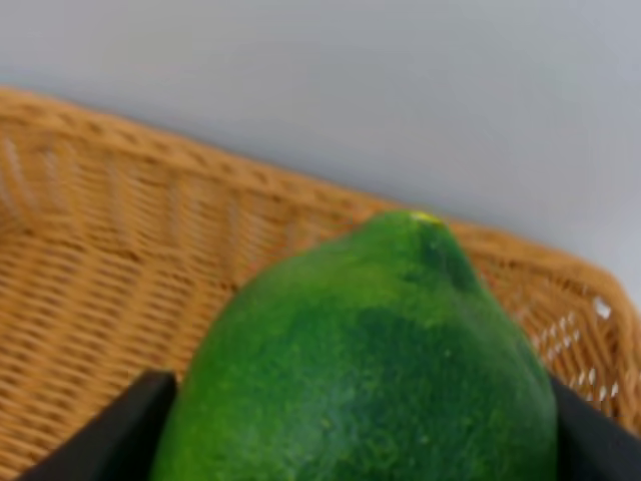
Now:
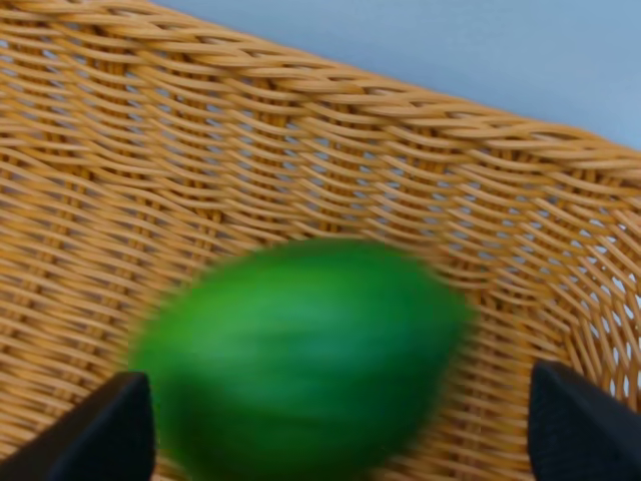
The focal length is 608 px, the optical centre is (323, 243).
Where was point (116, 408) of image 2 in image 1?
on the gripper
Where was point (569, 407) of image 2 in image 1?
on the gripper
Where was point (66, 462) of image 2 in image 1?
on the gripper
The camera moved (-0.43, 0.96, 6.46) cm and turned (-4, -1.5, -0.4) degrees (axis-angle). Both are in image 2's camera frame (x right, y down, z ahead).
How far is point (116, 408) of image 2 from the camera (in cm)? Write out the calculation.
In image 1: it moves with the camera, so can't triangulate
Estimated depth ≈ 10.4 cm
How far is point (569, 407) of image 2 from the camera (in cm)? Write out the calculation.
In image 1: it moves with the camera, so can't triangulate
Estimated depth ≈ 10.9 cm
